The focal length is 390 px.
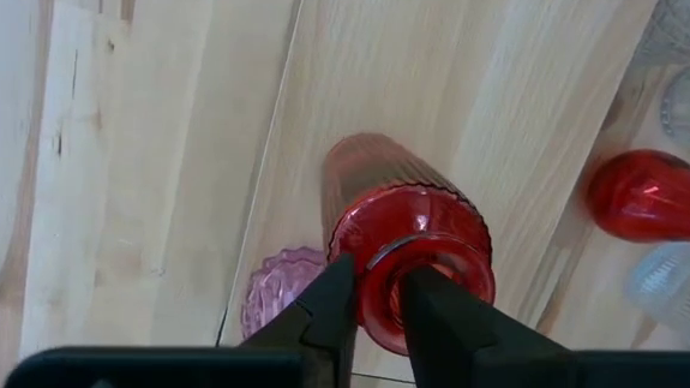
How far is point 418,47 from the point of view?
21.8 cm

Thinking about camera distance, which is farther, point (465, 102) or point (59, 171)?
point (59, 171)

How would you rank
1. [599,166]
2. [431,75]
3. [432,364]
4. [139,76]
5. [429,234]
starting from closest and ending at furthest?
[432,364]
[429,234]
[431,75]
[139,76]
[599,166]

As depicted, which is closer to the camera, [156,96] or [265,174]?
[265,174]

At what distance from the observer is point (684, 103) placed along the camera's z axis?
0.961ft

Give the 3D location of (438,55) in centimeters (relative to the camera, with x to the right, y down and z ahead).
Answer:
(5.3, -7.8, 22.0)

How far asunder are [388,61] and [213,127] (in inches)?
4.80

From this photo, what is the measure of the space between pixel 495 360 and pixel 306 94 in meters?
0.187

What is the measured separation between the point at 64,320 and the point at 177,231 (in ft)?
0.364

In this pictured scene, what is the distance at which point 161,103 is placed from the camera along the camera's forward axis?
0.822ft

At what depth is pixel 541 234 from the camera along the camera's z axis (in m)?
0.259

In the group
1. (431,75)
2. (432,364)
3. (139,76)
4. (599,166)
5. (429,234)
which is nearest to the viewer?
(432,364)

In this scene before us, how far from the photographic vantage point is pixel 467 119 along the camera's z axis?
232 millimetres

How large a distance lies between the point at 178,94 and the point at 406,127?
14.6cm

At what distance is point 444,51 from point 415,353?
0.597 ft

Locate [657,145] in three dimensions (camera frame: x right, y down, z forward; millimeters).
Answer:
(244, -38, 300)

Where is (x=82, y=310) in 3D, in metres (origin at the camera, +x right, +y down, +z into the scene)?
(-0.193, 0.086, 0.282)

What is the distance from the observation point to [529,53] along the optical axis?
0.225 meters

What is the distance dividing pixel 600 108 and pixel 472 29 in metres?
0.098

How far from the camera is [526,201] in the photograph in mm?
251

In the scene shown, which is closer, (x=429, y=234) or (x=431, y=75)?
(x=429, y=234)

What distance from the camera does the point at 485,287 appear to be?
0.101m

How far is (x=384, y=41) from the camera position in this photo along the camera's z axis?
21.5cm
